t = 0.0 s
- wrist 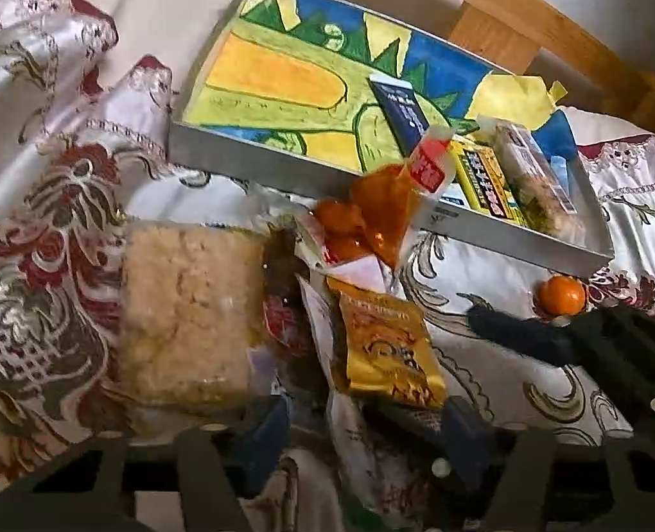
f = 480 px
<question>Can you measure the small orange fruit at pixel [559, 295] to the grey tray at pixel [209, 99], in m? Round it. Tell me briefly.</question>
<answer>They're about 0.30 metres apart.</answer>
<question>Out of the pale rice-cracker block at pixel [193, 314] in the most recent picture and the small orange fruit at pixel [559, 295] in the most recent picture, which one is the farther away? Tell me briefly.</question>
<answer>the small orange fruit</answer>
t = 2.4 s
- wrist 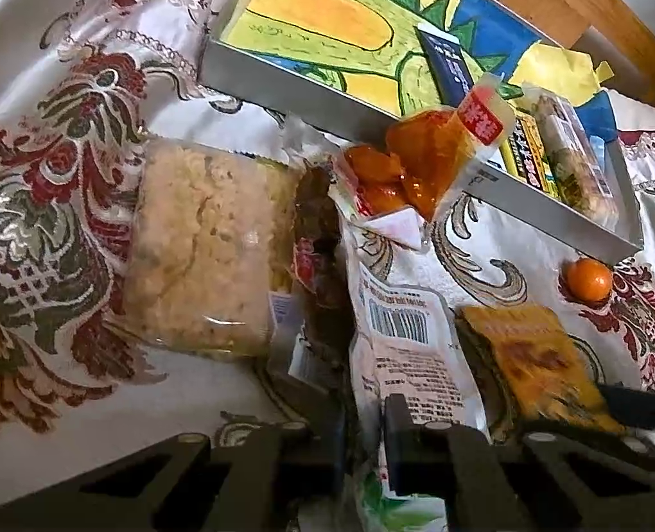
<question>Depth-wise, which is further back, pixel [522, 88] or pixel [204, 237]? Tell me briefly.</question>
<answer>That would be pixel [522, 88].</answer>
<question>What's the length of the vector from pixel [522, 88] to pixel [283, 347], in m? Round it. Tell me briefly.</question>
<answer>Looks like 0.34 metres.</answer>
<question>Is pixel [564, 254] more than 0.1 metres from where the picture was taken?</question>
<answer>yes</answer>
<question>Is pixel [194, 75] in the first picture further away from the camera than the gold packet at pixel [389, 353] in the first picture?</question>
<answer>yes</answer>
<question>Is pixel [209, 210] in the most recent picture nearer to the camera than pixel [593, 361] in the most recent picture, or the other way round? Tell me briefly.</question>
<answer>It looks like pixel [209, 210] in the most recent picture is nearer.</answer>
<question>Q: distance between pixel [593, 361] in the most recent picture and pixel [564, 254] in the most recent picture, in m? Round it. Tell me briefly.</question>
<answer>Best guess: 0.12 metres.</answer>
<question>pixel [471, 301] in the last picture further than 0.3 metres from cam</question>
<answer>no</answer>
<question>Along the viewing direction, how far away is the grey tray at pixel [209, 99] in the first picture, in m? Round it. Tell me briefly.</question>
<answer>0.33 metres.</answer>
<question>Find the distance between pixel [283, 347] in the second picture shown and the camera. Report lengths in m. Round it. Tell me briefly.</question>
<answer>Close to 0.17 metres.</answer>
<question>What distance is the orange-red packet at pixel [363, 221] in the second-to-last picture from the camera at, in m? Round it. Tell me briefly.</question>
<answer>Looks like 0.27 metres.</answer>
